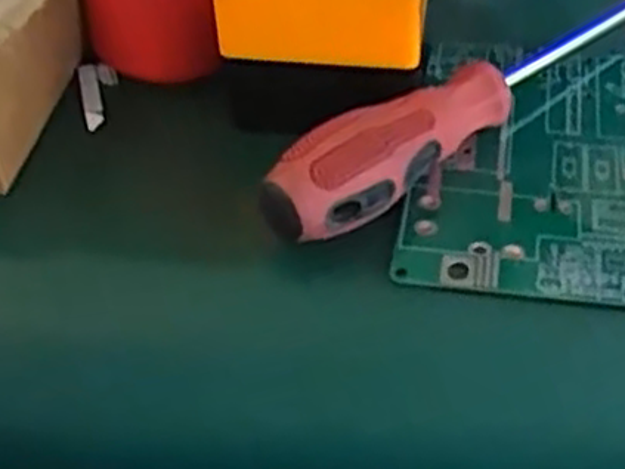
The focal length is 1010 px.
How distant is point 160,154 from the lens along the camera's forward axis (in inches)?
15.31

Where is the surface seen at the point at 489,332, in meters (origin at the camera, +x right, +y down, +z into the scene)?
(0.057, 0.032, 0.322)

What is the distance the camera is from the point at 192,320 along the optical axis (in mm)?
342

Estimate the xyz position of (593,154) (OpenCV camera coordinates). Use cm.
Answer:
(10.4, -3.0, 36.9)

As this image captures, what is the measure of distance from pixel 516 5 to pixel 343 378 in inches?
7.73

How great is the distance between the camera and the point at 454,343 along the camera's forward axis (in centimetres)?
32.5

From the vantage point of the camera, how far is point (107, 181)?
0.39m

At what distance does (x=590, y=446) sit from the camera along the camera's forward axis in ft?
1.07

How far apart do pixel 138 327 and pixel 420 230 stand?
10.0cm

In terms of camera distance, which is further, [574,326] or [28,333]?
[28,333]

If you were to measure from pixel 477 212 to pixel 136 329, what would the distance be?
0.401ft

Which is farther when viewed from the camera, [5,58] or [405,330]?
[5,58]

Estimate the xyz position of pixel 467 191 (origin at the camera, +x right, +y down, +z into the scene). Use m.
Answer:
(0.055, -0.015, 0.355)

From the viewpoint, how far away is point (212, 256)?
349 mm

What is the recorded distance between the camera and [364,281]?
333 mm

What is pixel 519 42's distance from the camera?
1.380ft

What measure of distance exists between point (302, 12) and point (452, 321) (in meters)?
0.12

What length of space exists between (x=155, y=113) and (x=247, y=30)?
63 millimetres

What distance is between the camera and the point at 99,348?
344 mm

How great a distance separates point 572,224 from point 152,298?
0.476 feet
